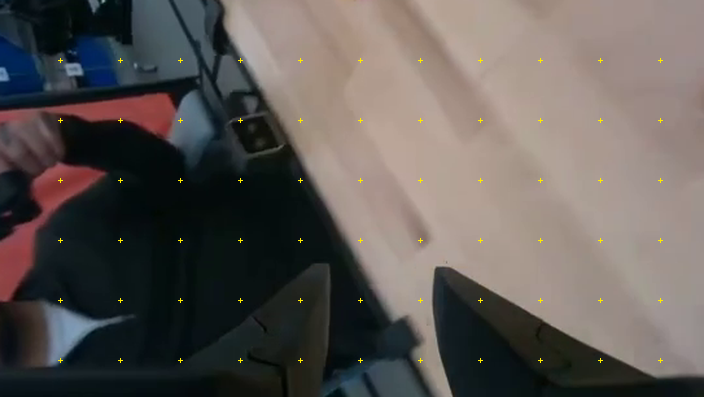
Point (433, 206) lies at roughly 282 millimetres from the camera.
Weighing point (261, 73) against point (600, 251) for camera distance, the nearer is point (600, 251).
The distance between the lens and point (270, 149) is 384 millimetres.
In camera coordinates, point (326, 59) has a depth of 328 millimetres.
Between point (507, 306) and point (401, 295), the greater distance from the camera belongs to point (401, 295).
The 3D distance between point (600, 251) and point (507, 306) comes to 153 millimetres.
